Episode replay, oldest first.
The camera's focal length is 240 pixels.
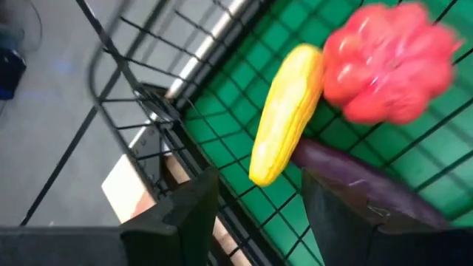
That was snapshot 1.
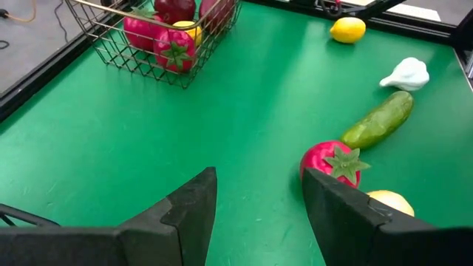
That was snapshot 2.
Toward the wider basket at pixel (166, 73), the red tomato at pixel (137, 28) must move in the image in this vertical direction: down.
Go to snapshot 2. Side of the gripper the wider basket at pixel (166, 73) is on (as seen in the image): left
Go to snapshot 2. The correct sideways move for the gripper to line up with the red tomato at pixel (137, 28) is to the left.
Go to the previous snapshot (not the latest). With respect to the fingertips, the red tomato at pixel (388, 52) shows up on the right side of the frame.
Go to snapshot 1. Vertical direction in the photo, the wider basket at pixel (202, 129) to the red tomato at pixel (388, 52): up.
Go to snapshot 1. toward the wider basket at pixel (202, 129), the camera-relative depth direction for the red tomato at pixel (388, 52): farther
